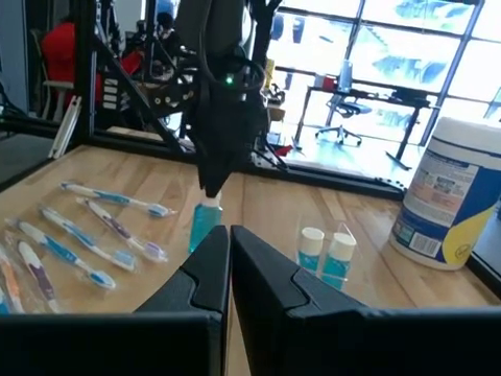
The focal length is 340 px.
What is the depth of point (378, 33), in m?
4.002
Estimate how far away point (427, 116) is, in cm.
401.5
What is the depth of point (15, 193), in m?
0.508
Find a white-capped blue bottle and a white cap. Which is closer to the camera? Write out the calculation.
White-capped blue bottle: at (208, 212), depth ≈ 41.5 cm
White cap: at (312, 235), depth ≈ 33.9 cm
Compare the depths: 33.9 < 41.5
Closer: white cap
